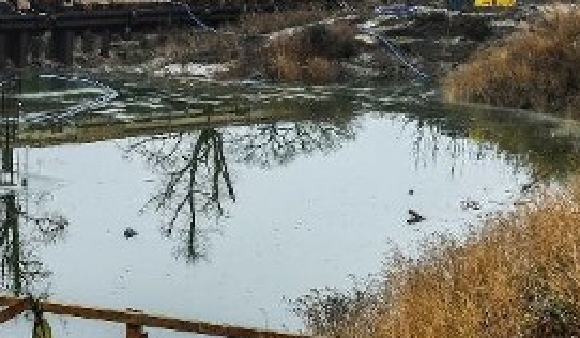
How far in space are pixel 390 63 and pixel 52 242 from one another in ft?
82.9

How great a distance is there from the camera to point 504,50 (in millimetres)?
43513

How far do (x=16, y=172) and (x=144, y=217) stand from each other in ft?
15.0

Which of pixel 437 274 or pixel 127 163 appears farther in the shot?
pixel 127 163

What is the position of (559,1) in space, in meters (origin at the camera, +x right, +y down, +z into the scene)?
(8.59, -5.37, 53.12)

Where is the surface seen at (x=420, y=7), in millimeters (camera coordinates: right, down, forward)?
(4036, -5014, 51244)

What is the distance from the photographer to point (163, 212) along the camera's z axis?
25806 millimetres

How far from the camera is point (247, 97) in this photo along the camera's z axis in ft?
138

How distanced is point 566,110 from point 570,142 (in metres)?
4.36

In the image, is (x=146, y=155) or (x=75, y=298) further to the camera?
(x=146, y=155)

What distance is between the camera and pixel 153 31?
4907 centimetres

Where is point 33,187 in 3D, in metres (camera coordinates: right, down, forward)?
(-4.30, 0.31, 27.27)

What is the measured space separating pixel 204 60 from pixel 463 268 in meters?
29.6

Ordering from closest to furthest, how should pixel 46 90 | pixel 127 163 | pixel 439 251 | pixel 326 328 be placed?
1. pixel 326 328
2. pixel 439 251
3. pixel 127 163
4. pixel 46 90

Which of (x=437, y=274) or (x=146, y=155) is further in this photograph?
(x=146, y=155)

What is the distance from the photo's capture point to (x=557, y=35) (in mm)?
41840

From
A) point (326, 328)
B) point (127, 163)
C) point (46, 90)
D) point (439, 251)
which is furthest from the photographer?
point (46, 90)

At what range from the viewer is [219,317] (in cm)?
1868

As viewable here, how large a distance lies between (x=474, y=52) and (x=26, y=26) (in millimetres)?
12662

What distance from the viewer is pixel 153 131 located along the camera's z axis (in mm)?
35870

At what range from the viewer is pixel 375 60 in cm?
4691

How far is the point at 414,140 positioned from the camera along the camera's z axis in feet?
117

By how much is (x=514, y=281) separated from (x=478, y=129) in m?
20.2
